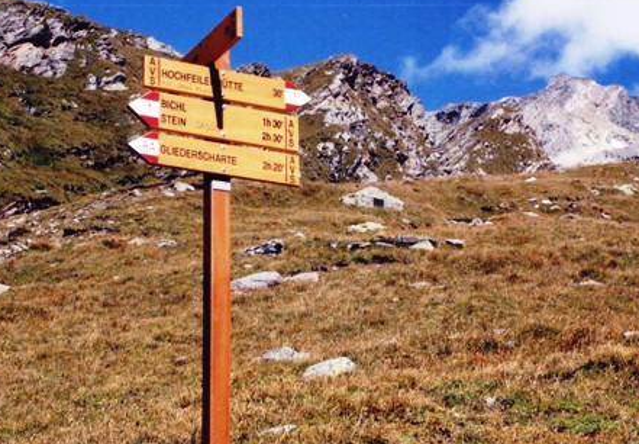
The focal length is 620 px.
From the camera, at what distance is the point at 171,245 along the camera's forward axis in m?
27.8

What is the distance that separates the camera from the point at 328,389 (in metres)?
9.59

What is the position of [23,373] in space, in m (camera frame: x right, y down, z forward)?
(-6.22, 3.18, 13.95)

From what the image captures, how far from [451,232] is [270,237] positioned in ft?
26.3

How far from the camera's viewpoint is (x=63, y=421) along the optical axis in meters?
10.5

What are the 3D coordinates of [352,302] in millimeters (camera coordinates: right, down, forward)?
(956, 2254, 17608)

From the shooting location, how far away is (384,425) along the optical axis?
8.05 meters

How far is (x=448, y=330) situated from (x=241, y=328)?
5.32 meters

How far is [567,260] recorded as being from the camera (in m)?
20.6

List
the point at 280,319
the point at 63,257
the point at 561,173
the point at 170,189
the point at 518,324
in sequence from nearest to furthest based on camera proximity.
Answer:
the point at 518,324 < the point at 280,319 < the point at 63,257 < the point at 170,189 < the point at 561,173

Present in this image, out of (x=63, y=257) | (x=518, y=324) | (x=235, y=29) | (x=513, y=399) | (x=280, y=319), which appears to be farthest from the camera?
(x=63, y=257)

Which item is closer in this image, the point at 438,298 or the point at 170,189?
the point at 438,298

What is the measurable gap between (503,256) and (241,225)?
558 inches

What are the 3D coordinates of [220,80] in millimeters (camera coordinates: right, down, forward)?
(-1128, -1632, 7199)

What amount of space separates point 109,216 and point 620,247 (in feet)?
79.7

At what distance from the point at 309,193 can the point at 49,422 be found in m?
30.1

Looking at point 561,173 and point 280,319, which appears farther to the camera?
point 561,173

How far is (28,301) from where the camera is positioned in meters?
21.1

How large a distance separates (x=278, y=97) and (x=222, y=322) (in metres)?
2.70

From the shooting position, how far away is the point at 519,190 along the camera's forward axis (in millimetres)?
44296

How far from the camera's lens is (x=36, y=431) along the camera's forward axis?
10170 mm

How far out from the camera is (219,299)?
695 cm

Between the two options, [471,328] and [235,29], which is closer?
[235,29]
